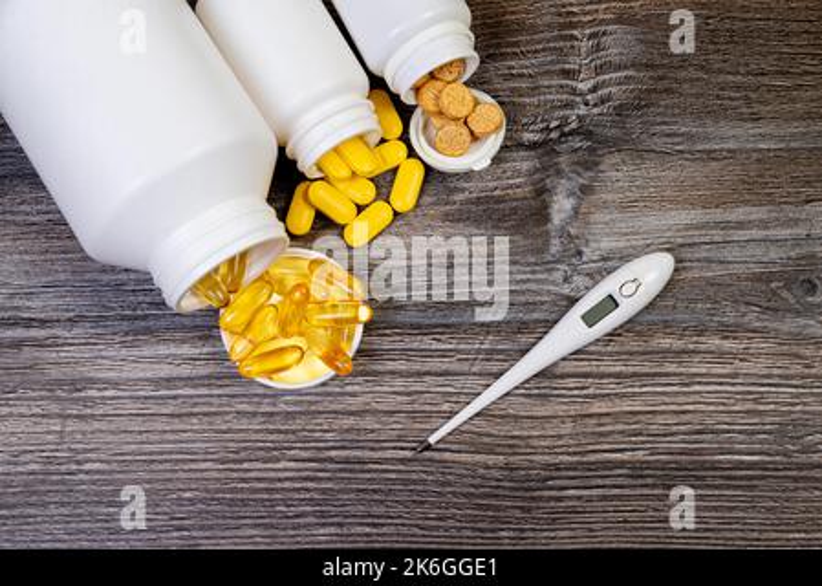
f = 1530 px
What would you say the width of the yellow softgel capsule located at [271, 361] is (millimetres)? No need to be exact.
8mm
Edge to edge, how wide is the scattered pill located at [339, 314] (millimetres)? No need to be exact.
10mm
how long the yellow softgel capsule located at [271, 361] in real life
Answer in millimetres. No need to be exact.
25mm
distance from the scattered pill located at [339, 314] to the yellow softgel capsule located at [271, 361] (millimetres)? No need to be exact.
31mm
